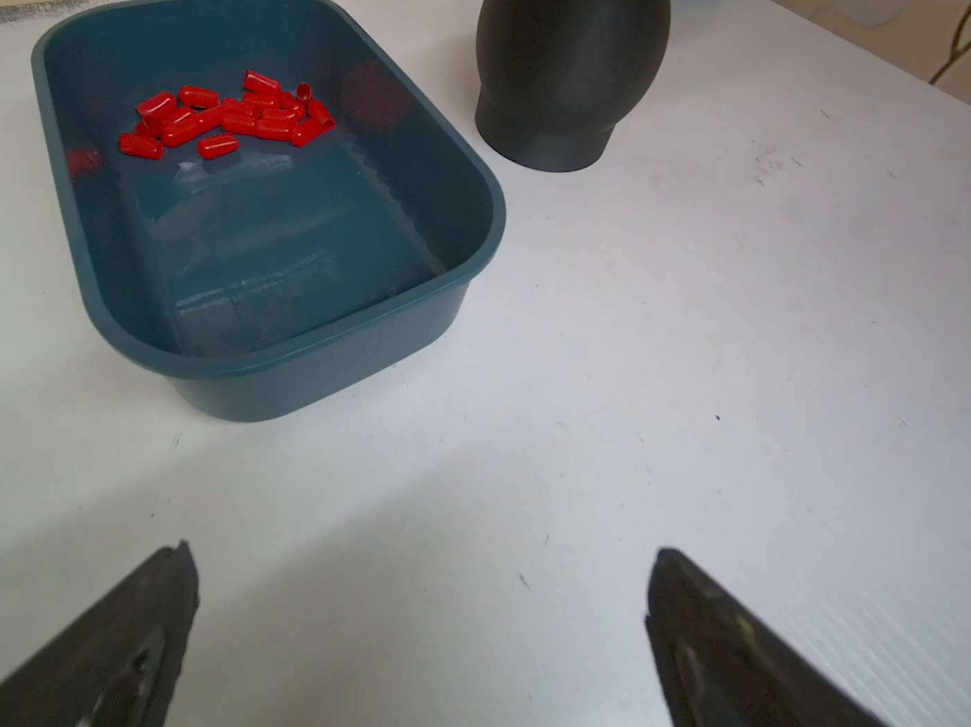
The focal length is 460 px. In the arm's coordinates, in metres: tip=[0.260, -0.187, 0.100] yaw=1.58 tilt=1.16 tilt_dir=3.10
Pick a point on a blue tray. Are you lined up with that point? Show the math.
Blue tray: pixel (271, 268)
Where the gripper would land if it went straight down: (391, 634)
Gap right in the image ≈ -0.071 m
Gap up in the image ≈ 0.152 m
Image right, in the arm's axes = (cos(yaw), sin(yaw)) = (cos(1.58), sin(1.58)) = (-0.009, 1.000)
Image up, in the arm's axes = (-sin(yaw), cos(yaw)) = (-1.000, -0.009)
Move = gap right × image right + gap up × image up = -0.071 × (-0.009, 1.000) + 0.152 × (-1.000, -0.009) = (-0.151, -0.072) m
Goal = tip + move = (0.260, -0.187) + (-0.151, -0.072) = (0.109, -0.259) m
Distance to move = √((-0.151)² + (-0.072)²) = 0.167 m
Lined up (within 0.02 m)? 0.167 ≥ 0.02, so no
